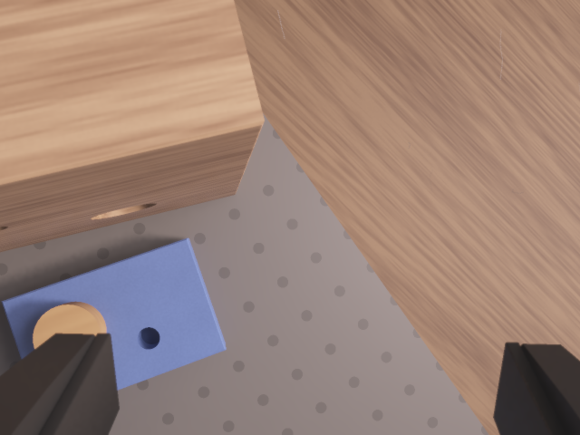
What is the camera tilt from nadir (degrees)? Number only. 7
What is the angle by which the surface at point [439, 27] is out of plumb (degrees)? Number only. 90
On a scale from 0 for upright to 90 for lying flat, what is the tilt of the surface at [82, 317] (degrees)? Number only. 90
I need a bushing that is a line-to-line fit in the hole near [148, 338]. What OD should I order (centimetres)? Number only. 0.7
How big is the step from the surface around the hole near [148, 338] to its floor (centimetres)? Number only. 1.1
